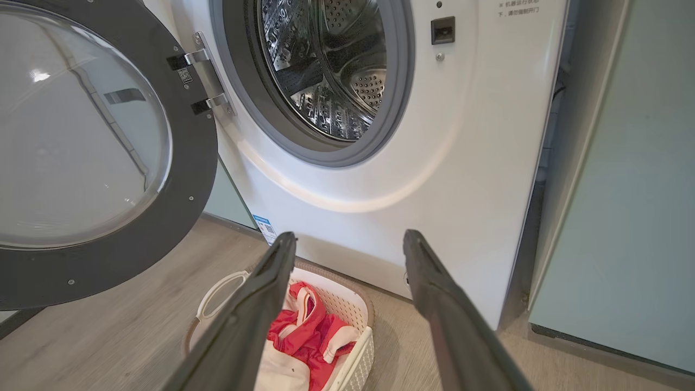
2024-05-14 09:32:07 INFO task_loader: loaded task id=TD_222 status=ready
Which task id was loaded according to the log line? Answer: The loaded task id was TD_222.
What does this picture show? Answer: A gripper is in front of an open front-loading washing machine, with a basket of clothes on the floor below it.
Pick the farther one: the spot at pixel (569, 212) or the washing machine door seen at (184, 179). Answer: the washing machine door seen at (184, 179)
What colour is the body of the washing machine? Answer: The body of the washing machine is white.
Which is further off, the spot at pixel (62, 290) or the spot at pixel (420, 346)? Answer: the spot at pixel (420, 346)
From the camera's viewpoint, is the spot at pixel (173, 246) closer in than the white washing machine seen at (477, 135)? Return a boolean. Answer: false
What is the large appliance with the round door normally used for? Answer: Washing clothes.
